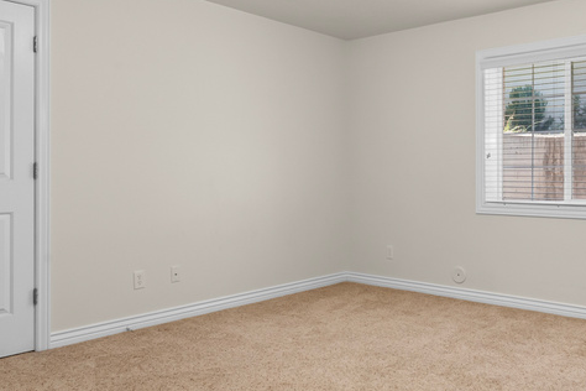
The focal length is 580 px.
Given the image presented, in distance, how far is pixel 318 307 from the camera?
15.8ft

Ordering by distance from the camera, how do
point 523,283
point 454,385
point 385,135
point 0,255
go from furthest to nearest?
point 385,135 > point 523,283 > point 0,255 > point 454,385

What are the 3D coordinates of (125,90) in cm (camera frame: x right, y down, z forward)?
(-114, -74, 427)

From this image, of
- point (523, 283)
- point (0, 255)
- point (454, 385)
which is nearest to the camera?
point (454, 385)

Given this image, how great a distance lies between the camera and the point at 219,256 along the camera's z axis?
4884 millimetres

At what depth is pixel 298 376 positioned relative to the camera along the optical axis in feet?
10.7

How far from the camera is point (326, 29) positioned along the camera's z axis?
17.7 feet

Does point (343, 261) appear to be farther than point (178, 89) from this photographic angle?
Yes

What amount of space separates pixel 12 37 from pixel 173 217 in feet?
5.24

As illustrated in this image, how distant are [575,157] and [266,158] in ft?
8.53

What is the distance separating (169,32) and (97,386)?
2.52 metres

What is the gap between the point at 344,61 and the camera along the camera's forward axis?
19.0 feet

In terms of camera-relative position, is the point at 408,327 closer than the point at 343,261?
Yes

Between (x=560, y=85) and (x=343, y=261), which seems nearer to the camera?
(x=560, y=85)

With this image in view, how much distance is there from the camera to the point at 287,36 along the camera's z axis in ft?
17.4

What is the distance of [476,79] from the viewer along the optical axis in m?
4.74

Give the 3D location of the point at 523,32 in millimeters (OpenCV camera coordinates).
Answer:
(1883, -1326, 4414)

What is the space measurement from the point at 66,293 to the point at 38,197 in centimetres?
66

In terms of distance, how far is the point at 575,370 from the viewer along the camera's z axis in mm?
3114

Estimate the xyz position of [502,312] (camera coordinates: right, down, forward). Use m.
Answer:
(1.67, 0.93, 4.44)

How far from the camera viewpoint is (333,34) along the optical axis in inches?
220

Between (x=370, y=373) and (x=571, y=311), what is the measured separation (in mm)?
1934

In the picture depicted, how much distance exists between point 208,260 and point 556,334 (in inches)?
106
